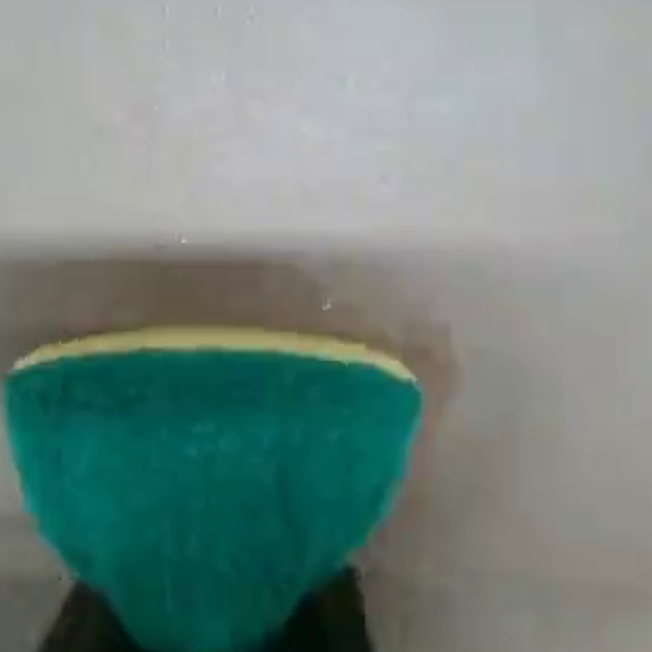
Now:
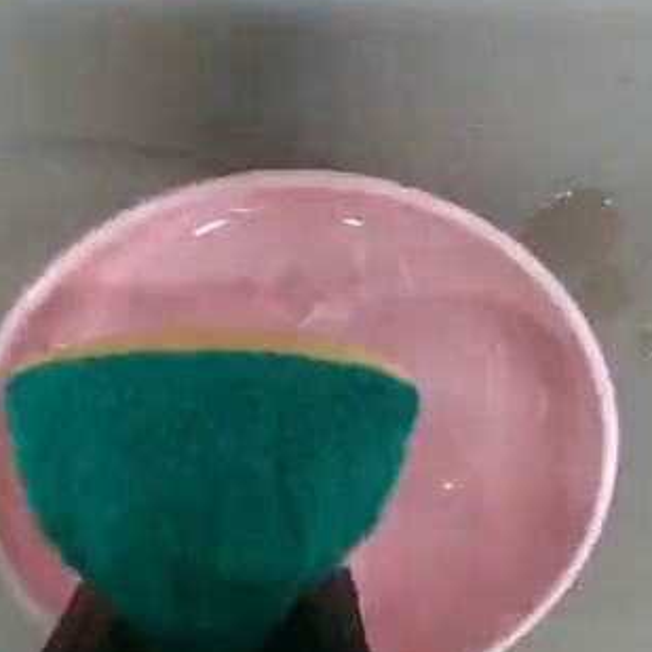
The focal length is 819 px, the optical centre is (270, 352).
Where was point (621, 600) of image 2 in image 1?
out of view
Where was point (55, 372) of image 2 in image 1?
moved
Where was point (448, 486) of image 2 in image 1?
out of view
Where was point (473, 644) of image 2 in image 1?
out of view
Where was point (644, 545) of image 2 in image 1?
out of view
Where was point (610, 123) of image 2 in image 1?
out of view
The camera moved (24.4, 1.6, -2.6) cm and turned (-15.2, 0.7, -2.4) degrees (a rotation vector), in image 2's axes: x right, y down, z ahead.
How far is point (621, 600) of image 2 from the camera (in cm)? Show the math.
In image 1: out of view, so can't triangulate
Depth by eye ~ 26.0 cm
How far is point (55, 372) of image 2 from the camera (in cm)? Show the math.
In image 1: it moved, so can't triangulate
Depth by eye ~ 12.2 cm
